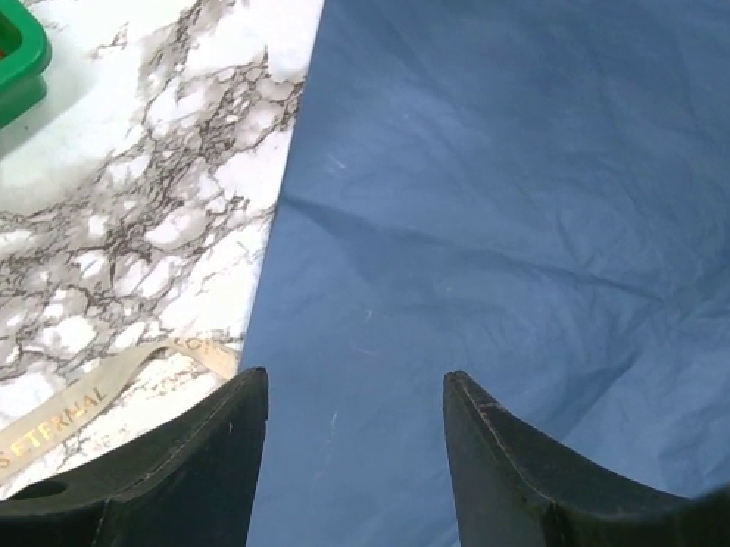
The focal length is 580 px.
**Question:** Using depth, how far is the spot at (514, 341) from the spot at (143, 328)? Give it in cm. Roughly is fine.
**Answer:** 26

**Question:** From where this photo was taken, how far away is the spot at (514, 341)? Give it in cm. Roughly is fine.
**Answer:** 42

**Question:** What's the distance to the spot at (568, 9) from the camera position? Give it in cm. Roughly is fine.
**Answer:** 47

**Question:** Going by depth from the camera, is the spot at (278, 508) the nearer one relative to the spot at (624, 385)? Write 1 for yes and 0 for no.
**Answer:** 1

**Question:** From where this photo was taken, how far away is the spot at (309, 100)? Give it in cm. Roughly is fine.
**Answer:** 41

**Question:** Depth estimate for the spot at (143, 328), please. Give it in cm. Roughly is fine.
**Answer:** 36

